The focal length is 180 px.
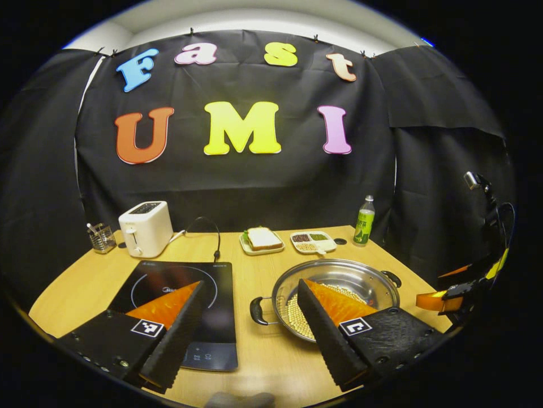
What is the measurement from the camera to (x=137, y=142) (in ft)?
2.11

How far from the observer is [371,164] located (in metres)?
0.89

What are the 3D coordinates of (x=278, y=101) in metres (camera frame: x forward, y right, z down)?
(0.769, 0.048, -0.582)

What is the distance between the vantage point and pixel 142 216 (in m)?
0.47

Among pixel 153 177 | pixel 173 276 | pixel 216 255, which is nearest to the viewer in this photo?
pixel 173 276

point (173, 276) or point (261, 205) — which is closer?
point (173, 276)

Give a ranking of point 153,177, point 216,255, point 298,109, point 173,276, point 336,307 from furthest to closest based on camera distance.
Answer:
point 298,109, point 153,177, point 216,255, point 173,276, point 336,307

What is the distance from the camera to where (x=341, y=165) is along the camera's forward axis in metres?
0.88

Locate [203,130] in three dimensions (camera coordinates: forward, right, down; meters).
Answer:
(0.727, -0.303, -0.386)

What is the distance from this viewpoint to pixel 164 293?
30.5 centimetres

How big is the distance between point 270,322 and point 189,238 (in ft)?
1.74

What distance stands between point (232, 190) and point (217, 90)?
0.57 metres

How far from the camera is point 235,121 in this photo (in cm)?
75.2

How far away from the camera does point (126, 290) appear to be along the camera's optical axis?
272 mm

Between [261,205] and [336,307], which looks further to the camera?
[261,205]

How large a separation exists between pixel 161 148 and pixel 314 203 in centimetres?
81.4

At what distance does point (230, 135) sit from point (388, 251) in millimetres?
1194

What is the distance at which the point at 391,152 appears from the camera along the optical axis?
2.866ft

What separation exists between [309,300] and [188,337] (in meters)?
0.09

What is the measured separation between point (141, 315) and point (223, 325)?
0.843ft

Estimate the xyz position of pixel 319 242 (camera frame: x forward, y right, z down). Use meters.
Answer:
(0.664, 0.188, 0.165)

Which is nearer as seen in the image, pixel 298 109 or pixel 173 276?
pixel 173 276

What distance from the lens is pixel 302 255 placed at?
60.2 cm
